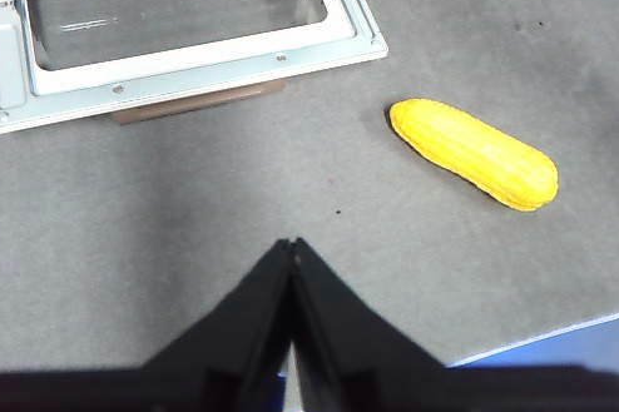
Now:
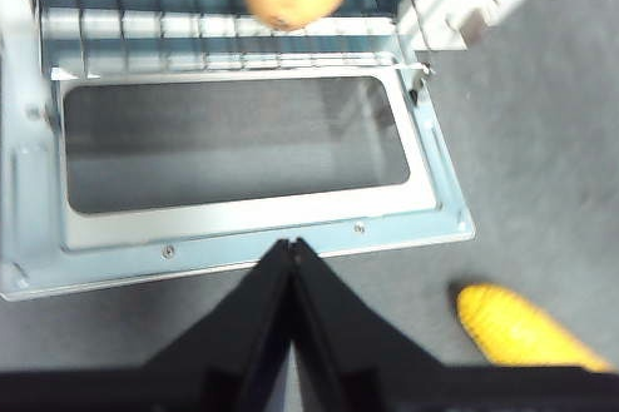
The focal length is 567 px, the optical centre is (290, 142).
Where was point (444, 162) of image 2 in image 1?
[359, 0]
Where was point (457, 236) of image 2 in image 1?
[374, 55]
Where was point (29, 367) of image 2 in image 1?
[28, 199]
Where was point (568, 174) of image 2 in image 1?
[499, 10]
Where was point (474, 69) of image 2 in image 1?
out of view
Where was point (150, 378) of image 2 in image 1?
on the gripper
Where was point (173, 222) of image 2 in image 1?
[121, 68]
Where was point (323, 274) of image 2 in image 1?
on the gripper
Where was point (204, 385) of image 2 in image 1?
on the gripper
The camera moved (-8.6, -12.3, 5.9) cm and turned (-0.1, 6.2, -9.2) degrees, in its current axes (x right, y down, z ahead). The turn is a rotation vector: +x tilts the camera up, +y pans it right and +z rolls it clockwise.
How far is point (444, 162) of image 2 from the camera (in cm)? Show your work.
In image 1: (359, 0)
Lens distortion: small
Without the rotation = (359, 0) rotated by (0.1, -6.2, 9.2) degrees = (319, 8)
Disparity in y = 8 - 162 = -154 px
Pixels from centre = 8 - 142 = -134 px
Depth = (focal length * move down - pixels from centre * move ahead) / disparity = (567 * (-12.3) - (-134) * 5.9) / (-154) = (-6974.1 - (-790.6)) / (-154) = -6183.5 / (-154) = 40.2 cm
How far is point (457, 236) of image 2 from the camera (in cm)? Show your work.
In image 1: (374, 55)
Lens distortion: small
Without the rotation = (374, 55) rotated by (0.1, -6.2, 9.2) degrees = (325, 64)
Disparity in y = 64 - 236 = -172 px
Pixels from centre = 64 - 142 = -78 px
Depth = (focal length * move down - pixels from centre * move ahead) / disparity = (567 * (-12.3) - (-78) * 5.9) / (-172) = (-6974.1 - (-460.2)) / (-172) = -6513.9 / (-172) = 37.9 cm
